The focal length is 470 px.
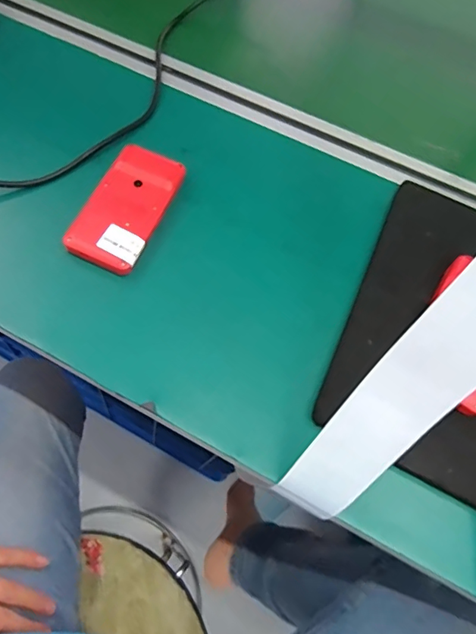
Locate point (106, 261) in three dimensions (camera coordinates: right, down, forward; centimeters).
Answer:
(-10.8, -4.6, 37.4)

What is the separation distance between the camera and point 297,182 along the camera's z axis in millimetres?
468

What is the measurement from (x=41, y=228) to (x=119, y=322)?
0.359 ft

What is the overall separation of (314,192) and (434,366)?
25.6 centimetres

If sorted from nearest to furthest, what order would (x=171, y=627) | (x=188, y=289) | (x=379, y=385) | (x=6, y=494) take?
(x=379, y=385) < (x=188, y=289) < (x=6, y=494) < (x=171, y=627)

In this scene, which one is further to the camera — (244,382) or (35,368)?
(35,368)

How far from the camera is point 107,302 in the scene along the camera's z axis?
1.239 feet

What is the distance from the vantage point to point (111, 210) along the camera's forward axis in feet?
1.267

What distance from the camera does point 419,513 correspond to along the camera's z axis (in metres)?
0.369

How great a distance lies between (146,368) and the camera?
36.5cm

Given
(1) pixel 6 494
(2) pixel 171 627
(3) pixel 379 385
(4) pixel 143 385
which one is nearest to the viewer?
(3) pixel 379 385

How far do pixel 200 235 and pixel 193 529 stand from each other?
2.477ft

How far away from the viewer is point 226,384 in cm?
36.9

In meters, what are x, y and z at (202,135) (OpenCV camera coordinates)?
(-0.037, -0.186, 0.466)

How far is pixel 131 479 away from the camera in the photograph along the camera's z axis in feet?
3.427

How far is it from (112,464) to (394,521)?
2.649ft

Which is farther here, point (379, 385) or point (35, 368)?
point (35, 368)

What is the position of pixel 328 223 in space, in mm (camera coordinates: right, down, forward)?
(83, -90, 452)

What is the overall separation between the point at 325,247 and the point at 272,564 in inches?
16.61

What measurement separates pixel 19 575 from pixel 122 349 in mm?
250

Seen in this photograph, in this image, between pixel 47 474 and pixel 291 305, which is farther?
pixel 47 474

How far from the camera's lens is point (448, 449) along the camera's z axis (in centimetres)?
36.8

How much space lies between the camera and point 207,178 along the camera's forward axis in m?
0.447
